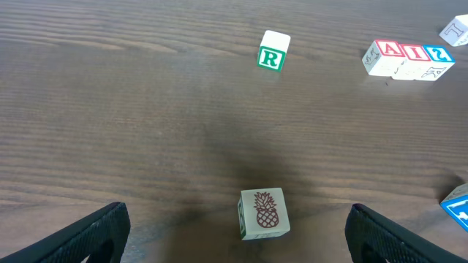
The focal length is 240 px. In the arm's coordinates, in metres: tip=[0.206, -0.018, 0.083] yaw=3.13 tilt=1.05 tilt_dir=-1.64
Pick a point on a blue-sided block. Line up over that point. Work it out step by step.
Blue-sided block: pixel (454, 204)
Going straight down, the gripper lands at: (221, 248)
Offset right in the picture ≈ 0.193 m
Offset up in the picture ≈ 0.034 m
Picture right, in the arm's axes = (cos(yaw), sin(yaw)) = (cos(3.13), sin(3.13)) = (-1.000, 0.012)
Picture up, in the arm's axes = (-sin(yaw), cos(yaw)) = (-0.012, -1.000)
Move = offset right · picture right + offset up · picture up = 0.193 · (-1.000, 0.012) + 0.034 · (-0.012, -1.000) = (-0.193, -0.032) m
Goal = tip + move = (0.206, -0.018) + (-0.193, -0.032) = (0.013, -0.050) m
Length of the move = √((-0.193)² + (-0.032)²) = 0.196 m
Lined up before the move (within 0.02 m)? 0.196 ≥ 0.02, so no
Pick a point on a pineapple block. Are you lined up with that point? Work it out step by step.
Pineapple block: pixel (264, 220)
Going straight down, the gripper lands at: (221, 248)
Offset right in the picture ≈ 0.027 m
Offset up in the picture ≈ 0.014 m
Picture right, in the arm's axes = (cos(yaw), sin(yaw)) = (cos(3.13), sin(3.13)) = (-1.000, 0.012)
Picture up, in the arm's axes = (-sin(yaw), cos(yaw)) = (-0.012, -1.000)
Move = offset right · picture right + offset up · picture up = 0.027 · (-1.000, 0.012) + 0.014 · (-0.012, -1.000) = (-0.027, -0.014) m
Goal = tip + move = (0.206, -0.018) + (-0.027, -0.014) = (0.179, -0.032) m
Length of the move = √((-0.027)² + (-0.014)²) = 0.030 m
Lined up (within 0.02 m)? 0.030 ≥ 0.02, so no
